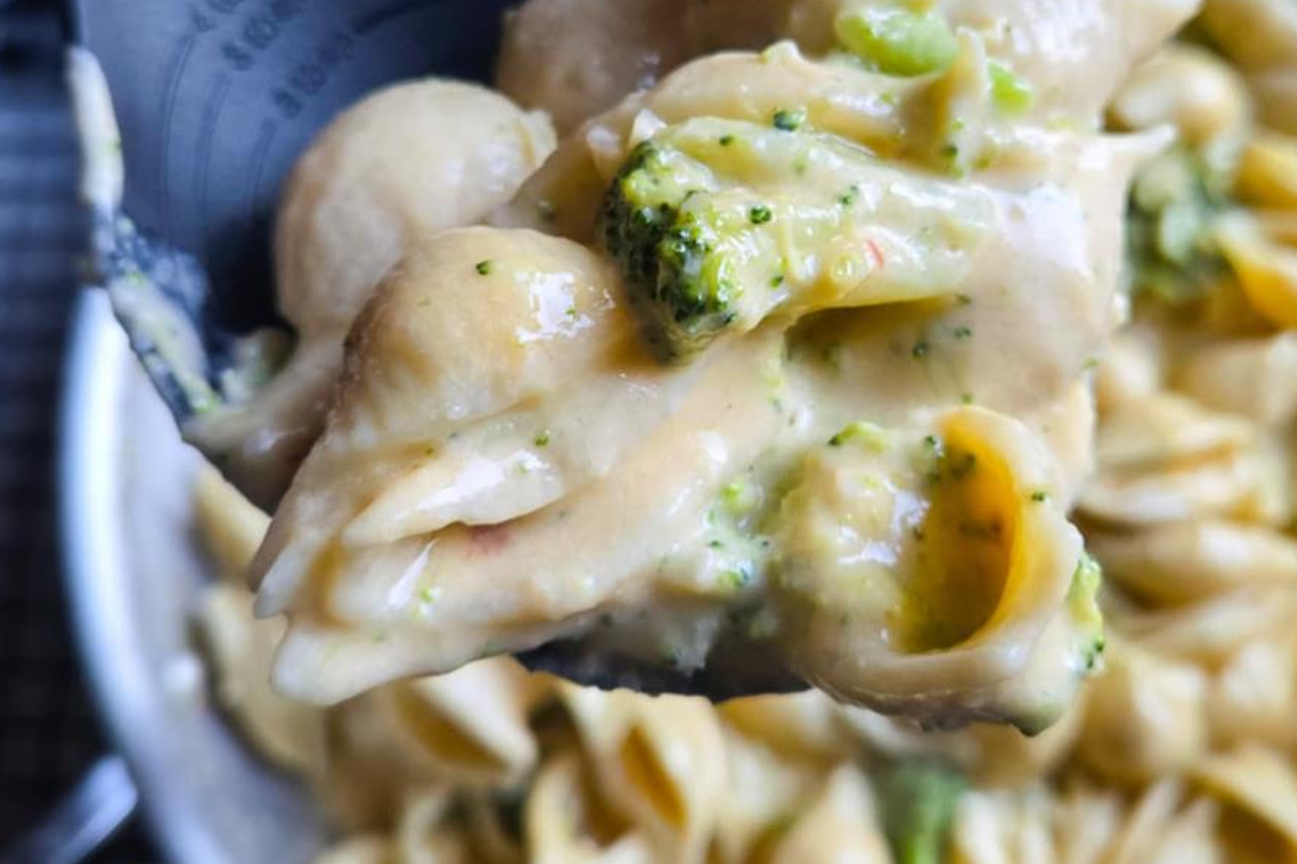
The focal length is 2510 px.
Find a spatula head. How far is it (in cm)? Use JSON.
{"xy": [299, 44], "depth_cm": 23.4}
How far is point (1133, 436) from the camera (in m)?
0.284
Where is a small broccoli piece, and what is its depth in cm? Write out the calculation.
Location: (773, 230)
Opposite edges: (597, 233), (986, 227)
Span in pixels = sqrt((986 - 597)^2 + (233 - 227)^2) = 389 px
Real span: about 2.9 cm
Distance from the camera = focal length * real span / span in pixels = 2510 * 2.9 / 389 = 18.7 cm
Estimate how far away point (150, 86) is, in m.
0.223
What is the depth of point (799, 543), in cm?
19.3
